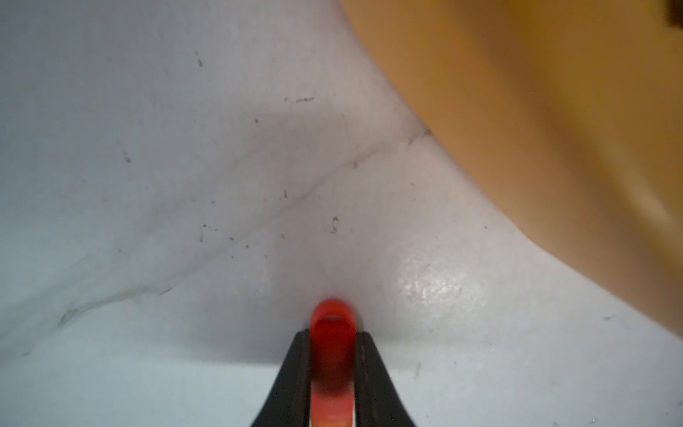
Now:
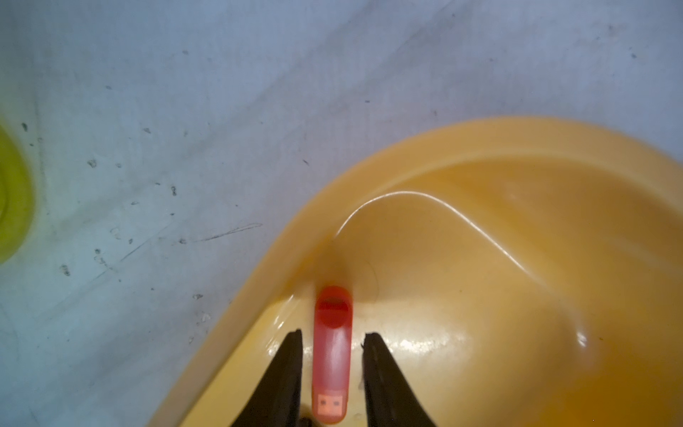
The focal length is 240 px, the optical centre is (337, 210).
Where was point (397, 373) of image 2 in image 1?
on the gripper
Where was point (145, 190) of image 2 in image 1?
out of view
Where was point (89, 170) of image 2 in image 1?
out of view
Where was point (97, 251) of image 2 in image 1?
out of view
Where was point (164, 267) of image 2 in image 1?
out of view
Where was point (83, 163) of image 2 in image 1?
out of view
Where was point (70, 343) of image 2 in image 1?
out of view
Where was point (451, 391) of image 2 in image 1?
out of view
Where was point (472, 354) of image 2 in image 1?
out of view
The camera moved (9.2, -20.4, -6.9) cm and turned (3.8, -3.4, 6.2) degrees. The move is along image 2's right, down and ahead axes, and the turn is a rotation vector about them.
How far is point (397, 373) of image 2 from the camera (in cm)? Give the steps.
Same point in image 1: it moves with the camera, so can't triangulate
Depth by eye ~ 7.1 cm
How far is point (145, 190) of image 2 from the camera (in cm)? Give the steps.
Same point in image 1: out of view, so can't triangulate
Depth by eye ~ 10.7 cm
